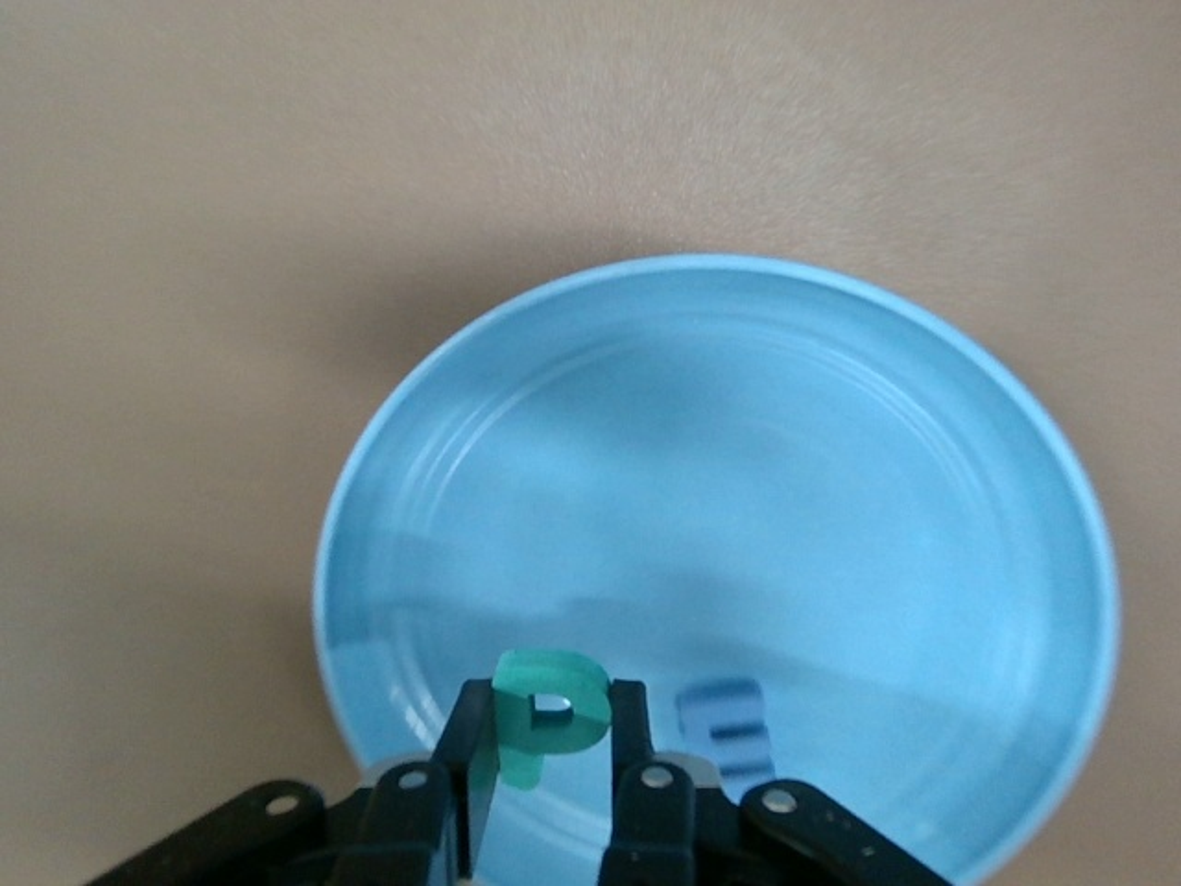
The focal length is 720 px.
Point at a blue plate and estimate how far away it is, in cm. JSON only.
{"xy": [735, 478], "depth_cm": 18.3}
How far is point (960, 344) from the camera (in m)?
0.154
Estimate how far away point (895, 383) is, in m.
0.167
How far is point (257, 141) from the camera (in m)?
0.176
